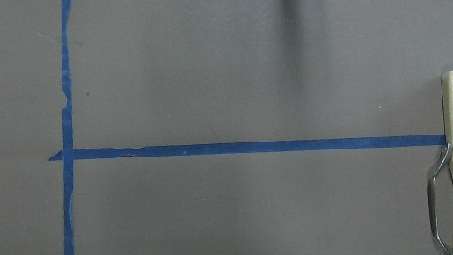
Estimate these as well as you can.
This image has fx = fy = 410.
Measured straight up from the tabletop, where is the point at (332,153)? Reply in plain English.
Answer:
It's 0.0 cm up.
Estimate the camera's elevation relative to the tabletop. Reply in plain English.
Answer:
The camera is at 38.2 cm.
